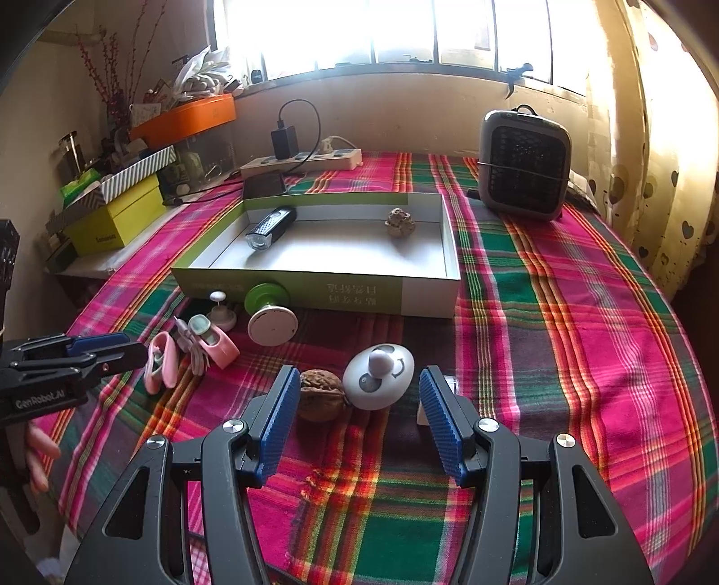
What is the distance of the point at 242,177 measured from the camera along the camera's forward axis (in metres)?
0.522

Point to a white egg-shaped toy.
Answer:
(379, 377)

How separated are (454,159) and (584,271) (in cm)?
39.7

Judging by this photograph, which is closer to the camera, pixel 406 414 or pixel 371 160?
pixel 406 414

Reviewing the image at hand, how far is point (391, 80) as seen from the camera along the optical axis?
0.462 meters

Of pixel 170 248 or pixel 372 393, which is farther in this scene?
pixel 170 248

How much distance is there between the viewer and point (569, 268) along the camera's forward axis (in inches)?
8.57

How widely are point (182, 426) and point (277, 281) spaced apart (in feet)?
0.402

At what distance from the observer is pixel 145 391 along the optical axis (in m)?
0.158

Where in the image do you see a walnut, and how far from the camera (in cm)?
(320, 394), 13.3 cm

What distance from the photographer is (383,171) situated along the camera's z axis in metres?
0.448

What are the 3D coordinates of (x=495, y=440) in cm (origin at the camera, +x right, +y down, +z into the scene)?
(4.1, 4.1, 6.7)

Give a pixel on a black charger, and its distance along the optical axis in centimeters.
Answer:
(284, 141), 47.3 centimeters

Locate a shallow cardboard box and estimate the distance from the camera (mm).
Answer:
(324, 293), 193 mm

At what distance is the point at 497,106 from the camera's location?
17.24 inches

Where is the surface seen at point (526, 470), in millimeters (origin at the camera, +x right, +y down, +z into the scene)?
(51, 50, 60)

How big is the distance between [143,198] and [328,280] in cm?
48.9

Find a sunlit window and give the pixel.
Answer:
[382, 32]

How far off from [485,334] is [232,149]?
73.8 centimetres

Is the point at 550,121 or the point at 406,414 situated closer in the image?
the point at 406,414

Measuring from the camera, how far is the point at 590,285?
0.656ft

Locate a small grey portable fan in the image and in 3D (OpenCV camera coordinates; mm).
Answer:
[523, 168], at (193, -155, 252)

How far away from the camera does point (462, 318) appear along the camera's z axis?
188 millimetres
